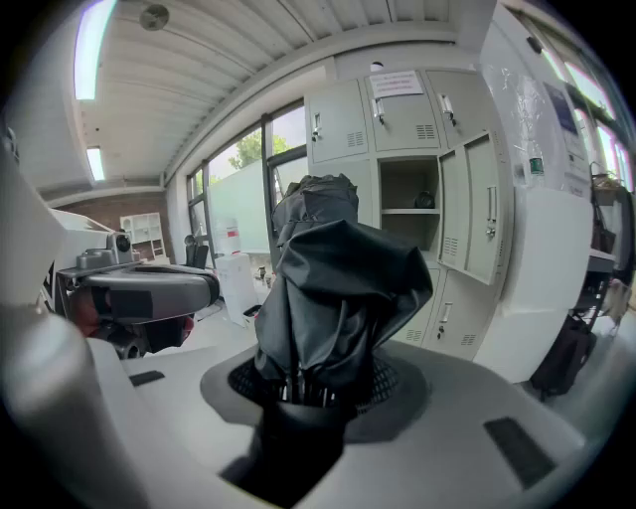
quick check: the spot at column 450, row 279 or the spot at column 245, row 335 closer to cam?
The spot at column 450, row 279
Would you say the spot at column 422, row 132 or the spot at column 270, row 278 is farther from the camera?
The spot at column 270, row 278
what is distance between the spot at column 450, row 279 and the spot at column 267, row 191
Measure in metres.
1.81 metres
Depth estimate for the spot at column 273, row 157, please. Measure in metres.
1.54 metres
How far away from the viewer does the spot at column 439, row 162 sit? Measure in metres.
0.42 metres
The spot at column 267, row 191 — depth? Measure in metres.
1.63 metres
